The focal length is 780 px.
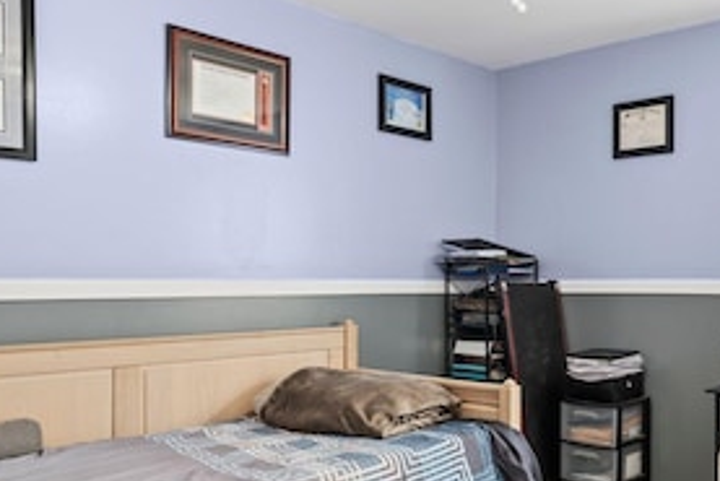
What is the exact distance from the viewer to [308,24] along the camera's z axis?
3.81m

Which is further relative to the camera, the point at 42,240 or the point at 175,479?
the point at 42,240

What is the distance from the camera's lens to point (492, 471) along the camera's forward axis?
110 inches

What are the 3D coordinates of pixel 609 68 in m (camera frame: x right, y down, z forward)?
(1.32, -0.90, 4.00)

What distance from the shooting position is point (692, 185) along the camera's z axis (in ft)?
11.8

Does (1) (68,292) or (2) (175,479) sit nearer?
(2) (175,479)

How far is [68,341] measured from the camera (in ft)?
10.1

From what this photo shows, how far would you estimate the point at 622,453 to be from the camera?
356 cm

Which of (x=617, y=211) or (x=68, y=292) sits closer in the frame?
(x=68, y=292)

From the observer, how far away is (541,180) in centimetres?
430

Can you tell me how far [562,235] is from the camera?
418 centimetres

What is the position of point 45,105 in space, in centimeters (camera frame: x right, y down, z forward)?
(-103, -45, 308)

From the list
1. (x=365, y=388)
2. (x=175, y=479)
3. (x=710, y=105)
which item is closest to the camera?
(x=175, y=479)

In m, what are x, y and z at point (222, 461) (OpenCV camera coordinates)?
(-0.41, 0.70, 2.58)

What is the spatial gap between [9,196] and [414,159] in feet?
6.15

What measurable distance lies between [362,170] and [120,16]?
4.02 feet

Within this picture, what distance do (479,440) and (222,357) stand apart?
113 centimetres

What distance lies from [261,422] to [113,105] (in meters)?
1.31

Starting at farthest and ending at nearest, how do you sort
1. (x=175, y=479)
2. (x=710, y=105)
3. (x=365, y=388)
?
(x=710, y=105)
(x=365, y=388)
(x=175, y=479)

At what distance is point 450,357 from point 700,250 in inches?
56.3

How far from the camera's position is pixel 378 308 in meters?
4.00

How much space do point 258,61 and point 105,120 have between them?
2.38 ft

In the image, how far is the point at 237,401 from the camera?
11.1 feet
